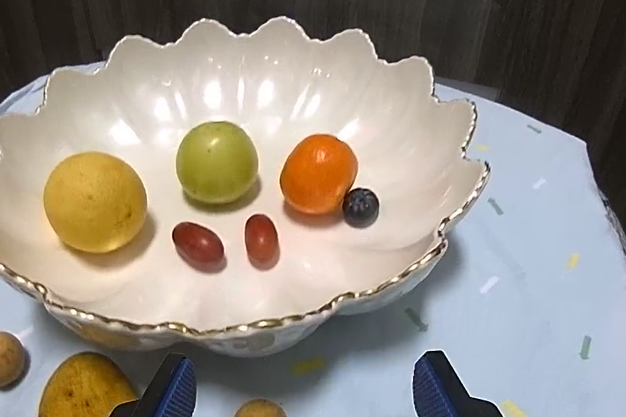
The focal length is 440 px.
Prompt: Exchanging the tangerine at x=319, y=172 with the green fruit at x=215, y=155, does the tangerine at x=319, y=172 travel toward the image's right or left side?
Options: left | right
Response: left

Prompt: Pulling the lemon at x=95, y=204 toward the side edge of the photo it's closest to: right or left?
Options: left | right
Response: left

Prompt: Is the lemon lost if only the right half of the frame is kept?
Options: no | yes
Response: yes

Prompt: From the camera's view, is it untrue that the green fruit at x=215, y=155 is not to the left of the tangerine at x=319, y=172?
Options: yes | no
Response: yes

